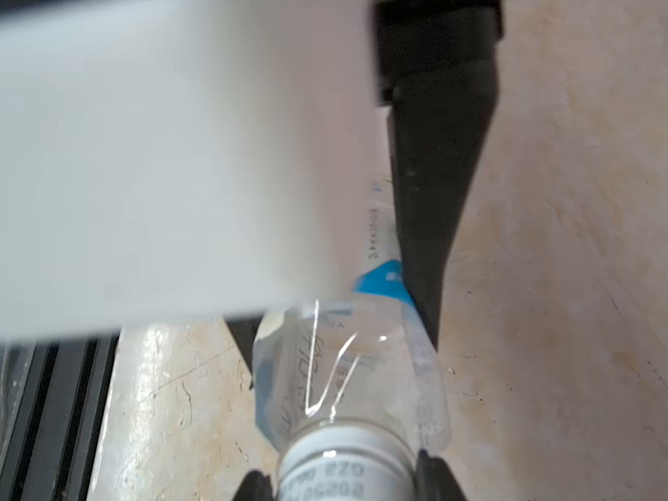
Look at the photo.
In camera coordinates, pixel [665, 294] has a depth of 39 centimeters.
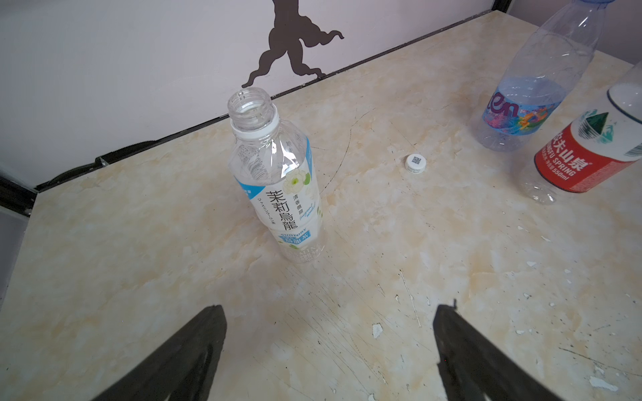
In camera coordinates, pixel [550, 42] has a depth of 25 centimeters.
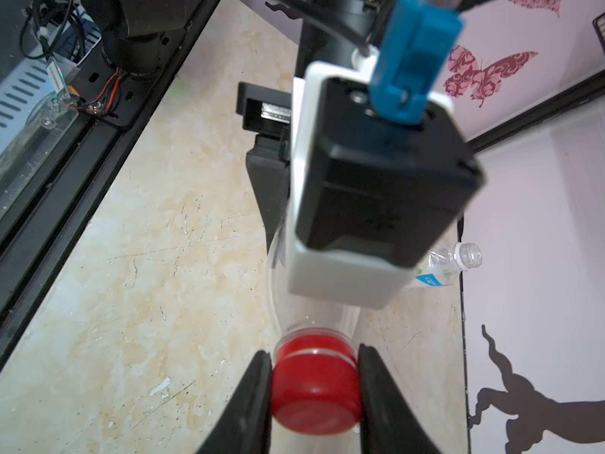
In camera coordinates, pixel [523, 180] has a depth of 61 centimeters.
